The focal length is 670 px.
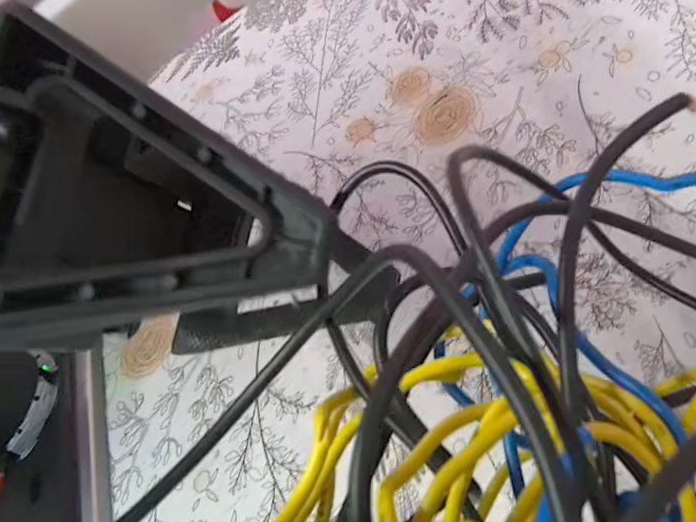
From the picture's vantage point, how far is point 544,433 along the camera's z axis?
89 mm

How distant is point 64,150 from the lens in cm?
15.2

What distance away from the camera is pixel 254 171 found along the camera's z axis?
0.145 meters

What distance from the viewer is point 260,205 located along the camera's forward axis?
0.144 m

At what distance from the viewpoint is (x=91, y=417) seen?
396 millimetres

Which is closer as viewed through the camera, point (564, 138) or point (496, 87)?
point (564, 138)

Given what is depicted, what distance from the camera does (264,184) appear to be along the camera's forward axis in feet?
0.475

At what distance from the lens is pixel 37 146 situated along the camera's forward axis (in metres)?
0.149

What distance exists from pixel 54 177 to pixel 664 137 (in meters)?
0.248

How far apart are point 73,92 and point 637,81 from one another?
0.261 meters

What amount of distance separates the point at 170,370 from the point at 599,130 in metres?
0.250

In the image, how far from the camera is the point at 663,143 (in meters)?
0.284

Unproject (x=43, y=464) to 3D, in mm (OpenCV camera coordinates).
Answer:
(-148, 93, 381)

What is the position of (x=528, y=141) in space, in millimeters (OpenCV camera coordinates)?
(93, -57, 327)

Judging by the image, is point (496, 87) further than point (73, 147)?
Yes

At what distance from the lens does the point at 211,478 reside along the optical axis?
0.332m

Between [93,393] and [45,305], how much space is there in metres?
0.277

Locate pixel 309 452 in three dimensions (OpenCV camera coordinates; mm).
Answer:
(-14, 77, 310)

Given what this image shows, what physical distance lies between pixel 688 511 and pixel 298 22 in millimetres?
454
